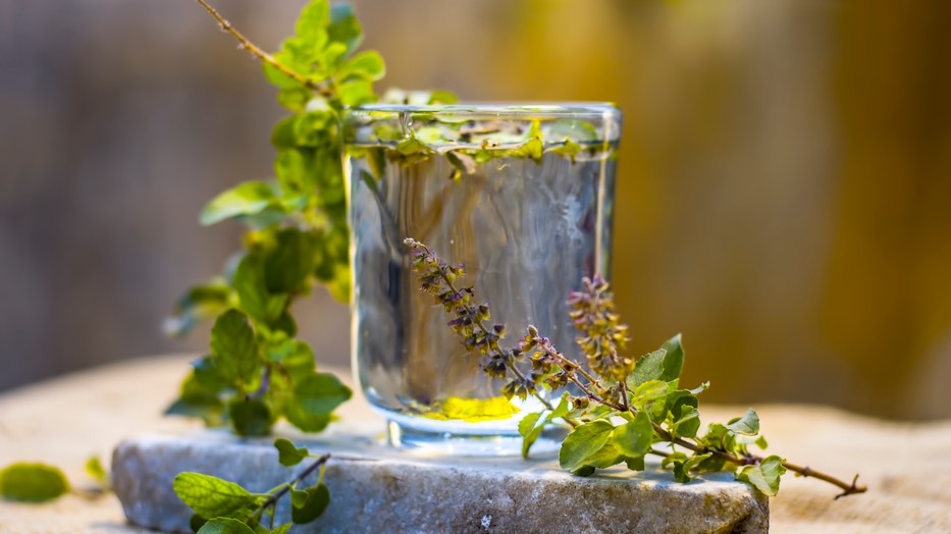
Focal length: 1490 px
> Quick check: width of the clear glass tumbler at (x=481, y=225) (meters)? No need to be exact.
Approximately 0.07m.
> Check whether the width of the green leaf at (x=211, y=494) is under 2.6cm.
Yep.
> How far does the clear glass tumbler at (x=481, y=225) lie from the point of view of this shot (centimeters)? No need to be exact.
Approximately 40cm.
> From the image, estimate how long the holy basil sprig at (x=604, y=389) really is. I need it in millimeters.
Approximately 124mm.
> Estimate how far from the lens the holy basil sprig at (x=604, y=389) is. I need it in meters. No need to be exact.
Approximately 0.37m.
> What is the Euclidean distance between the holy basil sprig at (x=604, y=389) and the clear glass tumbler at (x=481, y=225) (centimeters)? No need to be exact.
Approximately 6cm.
